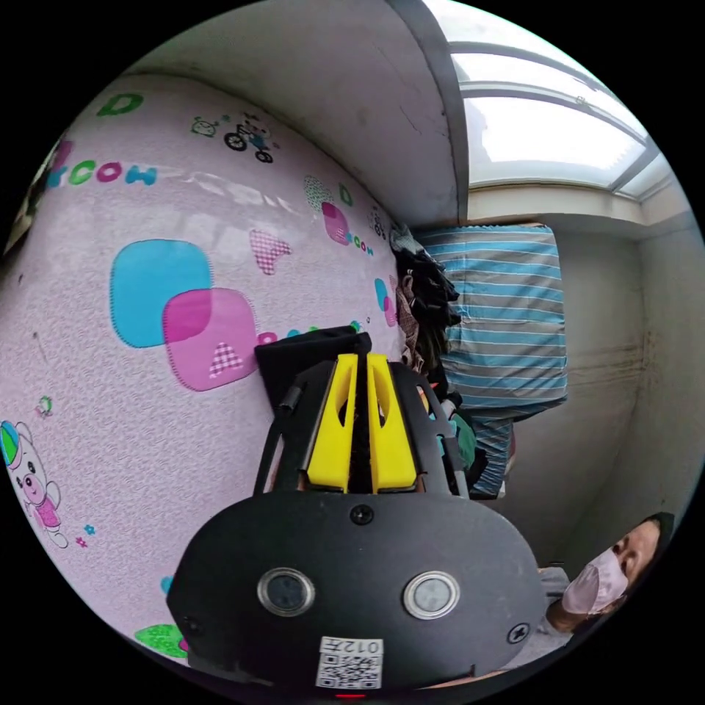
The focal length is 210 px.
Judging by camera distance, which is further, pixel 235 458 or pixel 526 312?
pixel 526 312

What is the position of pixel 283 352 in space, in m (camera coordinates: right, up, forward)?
(-0.091, 0.008, 0.255)

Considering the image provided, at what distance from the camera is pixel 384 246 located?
0.788 metres

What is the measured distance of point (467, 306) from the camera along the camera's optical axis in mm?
1023

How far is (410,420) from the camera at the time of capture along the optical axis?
81 millimetres

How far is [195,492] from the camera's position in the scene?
162 millimetres

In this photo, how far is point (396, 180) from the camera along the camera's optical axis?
2.030 ft

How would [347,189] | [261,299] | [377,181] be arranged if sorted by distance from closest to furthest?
1. [261,299]
2. [347,189]
3. [377,181]

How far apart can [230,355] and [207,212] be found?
0.637 ft

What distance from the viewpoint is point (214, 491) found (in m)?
0.182

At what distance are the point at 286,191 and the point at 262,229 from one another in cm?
12.9

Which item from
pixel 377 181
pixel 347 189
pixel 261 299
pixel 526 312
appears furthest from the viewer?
pixel 526 312

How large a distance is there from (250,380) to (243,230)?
215 mm

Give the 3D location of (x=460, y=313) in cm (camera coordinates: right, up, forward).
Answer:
(57.9, 25.3, 104.6)

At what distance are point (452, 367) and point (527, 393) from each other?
1.685ft

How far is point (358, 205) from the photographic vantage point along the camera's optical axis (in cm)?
59.7

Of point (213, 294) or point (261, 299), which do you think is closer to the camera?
point (213, 294)

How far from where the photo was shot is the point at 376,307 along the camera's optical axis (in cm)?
64.7

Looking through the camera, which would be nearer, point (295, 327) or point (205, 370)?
point (205, 370)

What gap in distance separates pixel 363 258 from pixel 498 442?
1.486m

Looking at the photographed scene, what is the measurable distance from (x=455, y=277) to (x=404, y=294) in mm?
436

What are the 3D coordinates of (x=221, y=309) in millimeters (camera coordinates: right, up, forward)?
(-165, 61, 220)

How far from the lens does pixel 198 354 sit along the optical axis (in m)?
0.193
